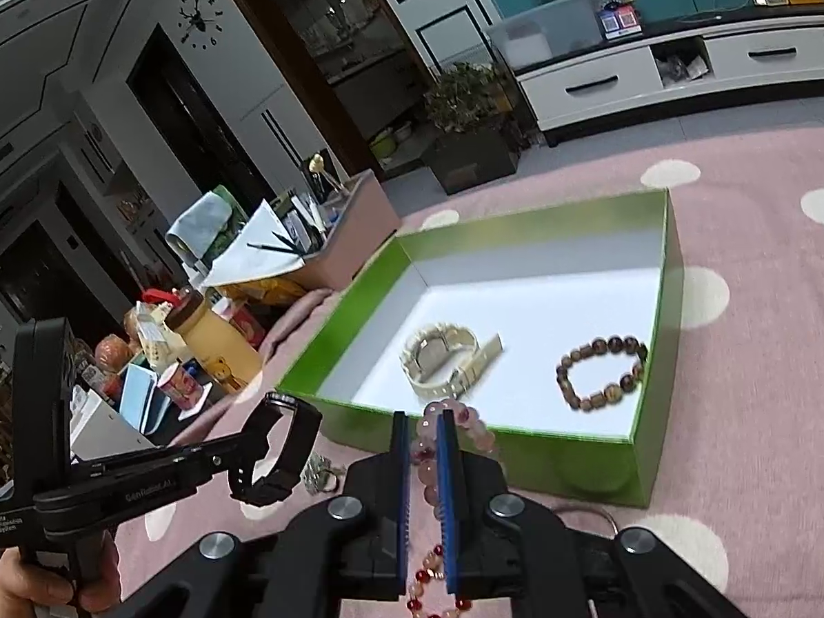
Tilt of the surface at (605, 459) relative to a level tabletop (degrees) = 90°
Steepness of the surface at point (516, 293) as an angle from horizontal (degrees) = 1°
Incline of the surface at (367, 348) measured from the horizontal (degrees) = 87°
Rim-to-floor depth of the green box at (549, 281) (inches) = 2.9 inches
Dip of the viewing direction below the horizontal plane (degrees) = 30°
